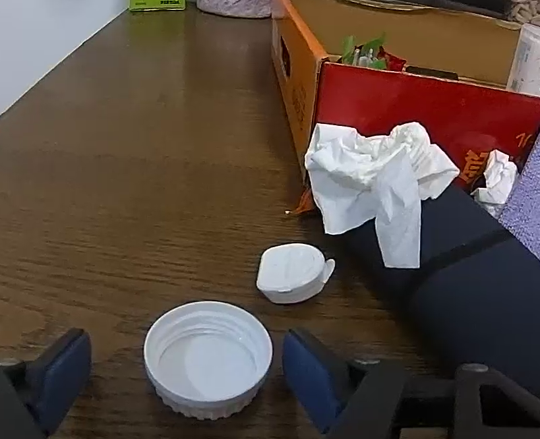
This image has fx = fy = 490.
Would you say the surface at [138, 276] or the surface at [140, 140] is farther from the camera?
The surface at [140, 140]
If you stretched a string from the surface at [140, 140] straight to the surface at [116, 149], how long would it be?
2 centimeters
Camera-to-surface at [80, 10] range?
68 centimeters
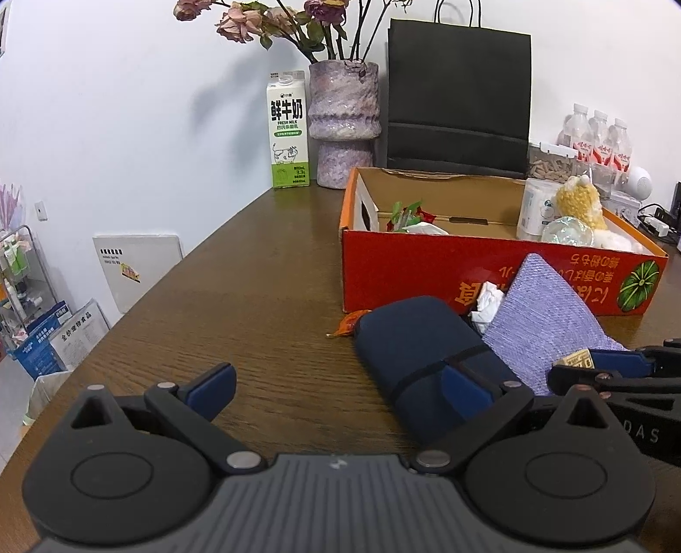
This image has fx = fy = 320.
Would you say the surface at [105, 283] or the surface at [281, 250] is farther from the camera?
The surface at [105, 283]
If you stretched a string from the surface at [62, 313] straight to the surface at [105, 283], how long would it be?
41 centimeters
Camera-to-surface at [62, 313] range?
109 centimeters
